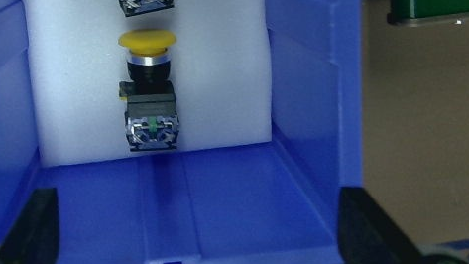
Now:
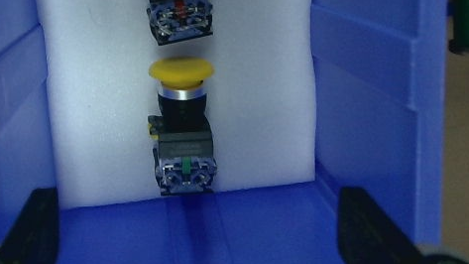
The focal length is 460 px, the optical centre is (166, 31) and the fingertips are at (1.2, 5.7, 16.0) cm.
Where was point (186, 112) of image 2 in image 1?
[151, 76]
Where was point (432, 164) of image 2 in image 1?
[352, 111]
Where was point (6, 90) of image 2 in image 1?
out of view
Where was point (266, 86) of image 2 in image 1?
[225, 56]
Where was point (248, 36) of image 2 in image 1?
[208, 10]
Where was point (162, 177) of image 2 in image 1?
[131, 135]
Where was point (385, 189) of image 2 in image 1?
[323, 142]
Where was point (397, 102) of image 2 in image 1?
[324, 60]
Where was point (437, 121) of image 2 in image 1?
[356, 74]
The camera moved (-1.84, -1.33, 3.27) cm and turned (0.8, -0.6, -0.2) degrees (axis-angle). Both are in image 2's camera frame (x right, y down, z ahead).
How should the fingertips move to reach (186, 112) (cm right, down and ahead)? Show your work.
Same point in image 1: (151, 76)
Lens distortion: small
Without the rotation = (151, 76) rotated by (-0.8, 0.6, 0.2) degrees = (156, 82)
Disparity in x = 156 - 186 = -30 px
Pixels from centre = 156 - 166 = -10 px
Depth = (focal length * move right - pixels from centre * move ahead) / disparity = (460 * (-1.84) - (-10) * 3.27) / (-30) = (-846.4 - (-32.7)) / (-30) = -813.7 / (-30) = 27.1 cm
Right of the camera = (x - centre x) * depth / focal length = (186 - 166) * 27.1 / 460 = 1.2 cm
Down from the camera = (y - centre y) * depth / focal length = (112 - 31) * 27.1 / 460 = 4.8 cm
Offset = (right, down, depth) - fingertips = (1.2, 4.8, 27.1) - (1.2, 5.7, 16.0) = (0.0, -0.9, 11.1) cm
Would closing now pinch that exact spot? no
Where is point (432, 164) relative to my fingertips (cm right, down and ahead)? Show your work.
Same point in image 1: (352, 111)
Lens distortion: small
Without the rotation = (352, 111) rotated by (-0.8, 0.6, 0.2) degrees = (358, 119)
Disparity in x = 358 - 432 = -74 px
Pixels from centre = 358 - 166 = 192 px
Depth = (focal length * move right - pixels from centre * move ahead) / disparity = (460 * (-1.84) - 192 * 3.27) / (-74) = (-846.4 - 627.84) / (-74) = -1474.24 / (-74) = 19.9 cm
Right of the camera = (x - centre x) * depth / focal length = (432 - 166) * 19.9 / 460 = 11.5 cm
Down from the camera = (y - centre y) * depth / focal length = (164 - 31) * 19.9 / 460 = 5.8 cm
Offset = (right, down, depth) - fingertips = (11.5, 5.8, 19.9) - (1.2, 5.7, 16.0) = (10.3, 0.1, 3.9) cm
Would closing now pinch that exact spot? no
